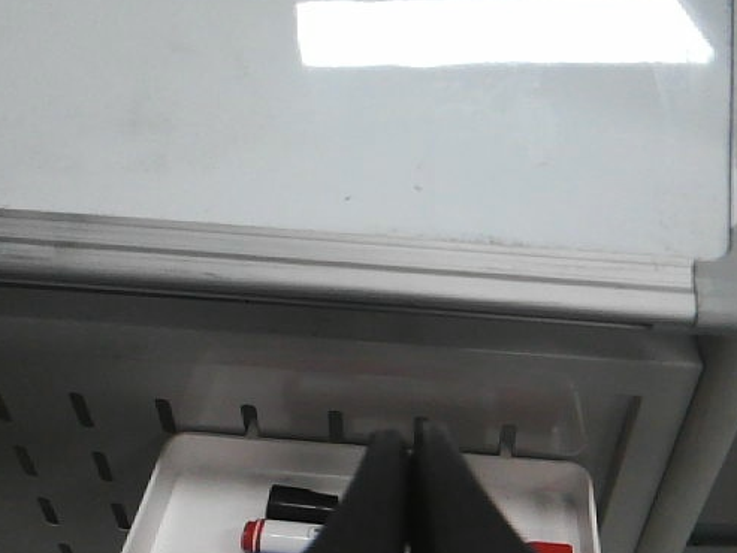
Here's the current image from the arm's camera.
point column 30, row 230 distance from viewpoint (cm) = 23.3
depth of point column 389, row 132 (cm) = 23.3
point column 703, row 411 z distance from camera (cm) = 28.6
